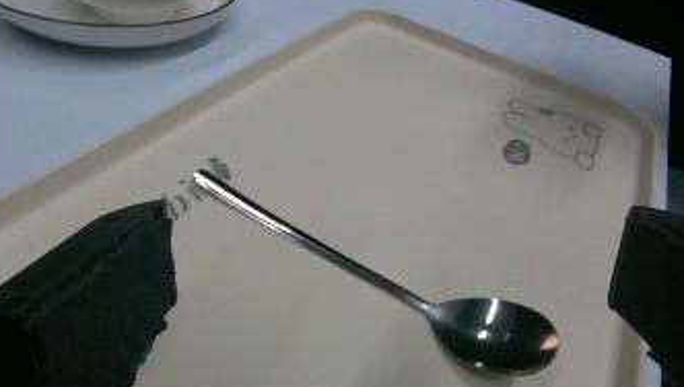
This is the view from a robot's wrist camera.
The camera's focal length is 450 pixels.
spoon visible:
yes
